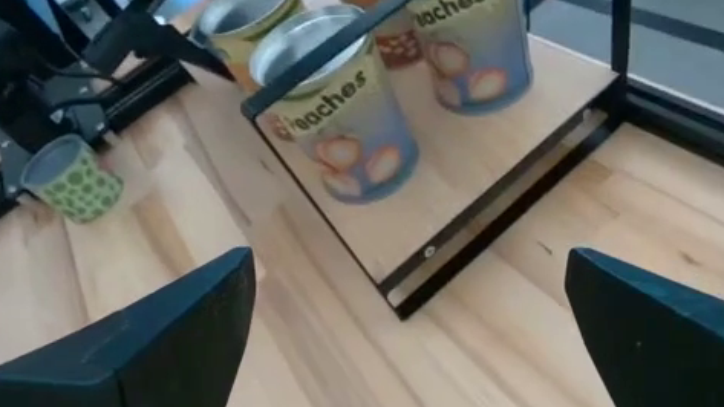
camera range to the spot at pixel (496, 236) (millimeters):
317
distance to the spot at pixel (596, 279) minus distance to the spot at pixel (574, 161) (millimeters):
-233
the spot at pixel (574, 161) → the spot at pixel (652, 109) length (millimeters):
58
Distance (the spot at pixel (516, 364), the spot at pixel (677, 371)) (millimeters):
206
